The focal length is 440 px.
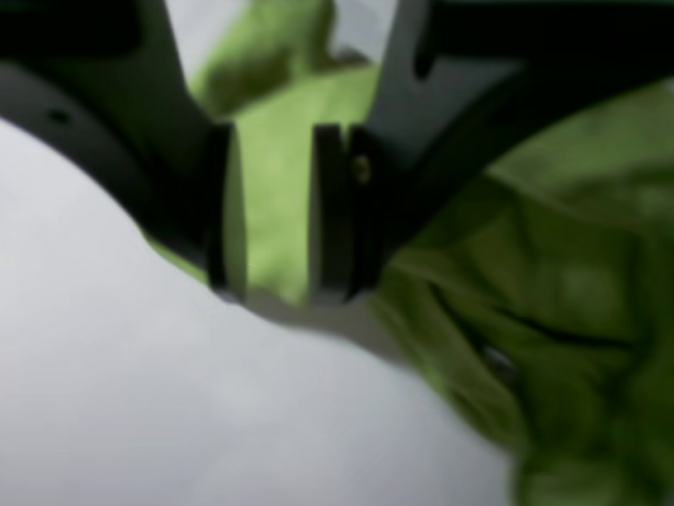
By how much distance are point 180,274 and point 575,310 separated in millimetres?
195

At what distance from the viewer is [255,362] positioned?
22.6 cm

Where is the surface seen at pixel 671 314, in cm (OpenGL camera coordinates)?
(16.3, -3.0, -24.3)

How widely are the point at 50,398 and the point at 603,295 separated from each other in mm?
274

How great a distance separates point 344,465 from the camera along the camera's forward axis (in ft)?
0.78

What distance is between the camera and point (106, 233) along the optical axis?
208mm

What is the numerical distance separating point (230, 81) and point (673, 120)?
0.22 m

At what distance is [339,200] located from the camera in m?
0.09

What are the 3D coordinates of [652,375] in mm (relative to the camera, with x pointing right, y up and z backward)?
(155, -61, -245)

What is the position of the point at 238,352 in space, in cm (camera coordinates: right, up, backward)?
(-5.1, -5.1, -22.4)

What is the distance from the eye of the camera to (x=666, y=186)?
23.9cm

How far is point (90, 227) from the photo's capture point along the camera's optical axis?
207mm

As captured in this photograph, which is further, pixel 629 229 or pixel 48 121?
pixel 629 229

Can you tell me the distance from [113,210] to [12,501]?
0.496 feet

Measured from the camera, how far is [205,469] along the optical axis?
22.3cm

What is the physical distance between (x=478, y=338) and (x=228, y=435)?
0.447ft

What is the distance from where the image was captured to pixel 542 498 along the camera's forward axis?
24.6 cm

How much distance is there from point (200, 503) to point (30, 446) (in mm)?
89

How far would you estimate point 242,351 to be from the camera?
225 mm

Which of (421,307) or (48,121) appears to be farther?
(421,307)
